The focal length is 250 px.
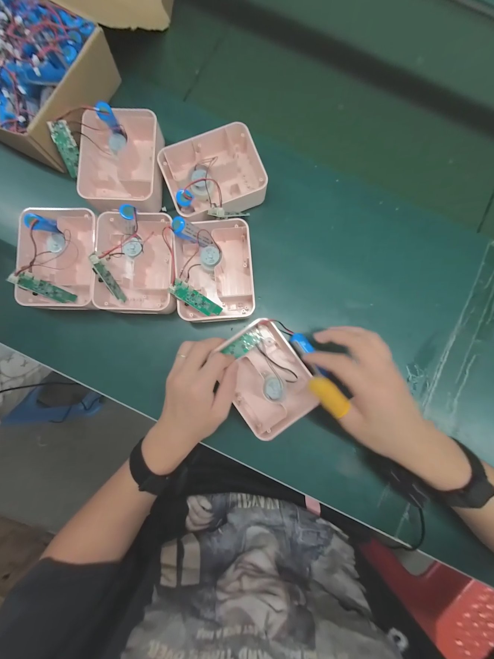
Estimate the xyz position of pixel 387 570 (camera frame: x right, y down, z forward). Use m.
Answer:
(0.378, 0.650, 0.665)

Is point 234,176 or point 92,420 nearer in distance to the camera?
point 234,176

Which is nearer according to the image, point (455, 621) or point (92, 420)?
point (455, 621)

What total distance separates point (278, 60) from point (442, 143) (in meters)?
0.294

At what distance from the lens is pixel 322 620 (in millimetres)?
248

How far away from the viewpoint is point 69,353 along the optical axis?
1.165ft

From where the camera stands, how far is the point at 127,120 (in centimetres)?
34.0

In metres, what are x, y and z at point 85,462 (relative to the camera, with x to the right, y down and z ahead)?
(-0.680, 0.557, 1.036)

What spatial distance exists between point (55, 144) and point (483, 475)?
619 millimetres

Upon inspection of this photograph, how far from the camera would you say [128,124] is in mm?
343

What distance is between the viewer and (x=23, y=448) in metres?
0.932

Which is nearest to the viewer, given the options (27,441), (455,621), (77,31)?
(77,31)

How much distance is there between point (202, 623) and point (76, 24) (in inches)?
26.77

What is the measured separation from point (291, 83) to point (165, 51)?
0.673 feet

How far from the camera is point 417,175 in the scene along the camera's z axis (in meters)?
0.382

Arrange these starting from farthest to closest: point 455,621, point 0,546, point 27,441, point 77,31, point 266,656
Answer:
1. point 27,441
2. point 0,546
3. point 455,621
4. point 77,31
5. point 266,656

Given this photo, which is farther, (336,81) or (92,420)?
(92,420)

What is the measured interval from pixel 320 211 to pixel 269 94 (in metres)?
0.231

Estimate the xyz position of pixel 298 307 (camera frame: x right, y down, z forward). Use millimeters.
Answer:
(78, -33, 372)

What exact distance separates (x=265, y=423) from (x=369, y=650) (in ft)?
0.687

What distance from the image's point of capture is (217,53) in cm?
40.0

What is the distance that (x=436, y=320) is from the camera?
35.3 cm

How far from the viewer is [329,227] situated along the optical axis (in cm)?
36.5
